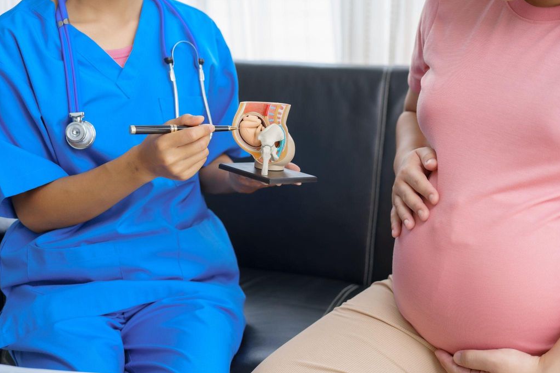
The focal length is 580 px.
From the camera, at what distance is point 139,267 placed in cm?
110

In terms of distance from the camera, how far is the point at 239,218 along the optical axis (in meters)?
1.68

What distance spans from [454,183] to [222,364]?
19.6 inches

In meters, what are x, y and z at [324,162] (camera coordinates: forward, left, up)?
(1.59, -0.12, 0.07)

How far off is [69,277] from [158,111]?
1.18 ft

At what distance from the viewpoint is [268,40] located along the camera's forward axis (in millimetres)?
2408

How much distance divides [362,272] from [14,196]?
0.91 metres

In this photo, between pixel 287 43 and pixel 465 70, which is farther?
pixel 287 43

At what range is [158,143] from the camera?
93cm

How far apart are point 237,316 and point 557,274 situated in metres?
0.60

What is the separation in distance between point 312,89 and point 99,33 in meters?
0.64

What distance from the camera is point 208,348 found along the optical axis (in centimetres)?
100

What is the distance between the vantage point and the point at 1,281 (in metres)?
1.11

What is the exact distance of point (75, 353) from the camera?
950 mm

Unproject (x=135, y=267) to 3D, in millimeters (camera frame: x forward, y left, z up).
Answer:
(1094, 272, -152)

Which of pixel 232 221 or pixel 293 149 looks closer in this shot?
pixel 293 149

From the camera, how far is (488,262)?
2.88 ft

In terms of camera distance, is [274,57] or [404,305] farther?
[274,57]

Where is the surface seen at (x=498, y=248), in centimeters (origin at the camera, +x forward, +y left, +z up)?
(88, -33, -9)

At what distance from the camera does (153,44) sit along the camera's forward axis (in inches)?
46.6

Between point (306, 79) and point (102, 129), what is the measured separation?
69 cm

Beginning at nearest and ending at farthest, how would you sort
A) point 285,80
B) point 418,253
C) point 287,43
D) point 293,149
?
point 418,253, point 293,149, point 285,80, point 287,43

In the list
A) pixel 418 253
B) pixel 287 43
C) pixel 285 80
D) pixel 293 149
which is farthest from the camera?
pixel 287 43
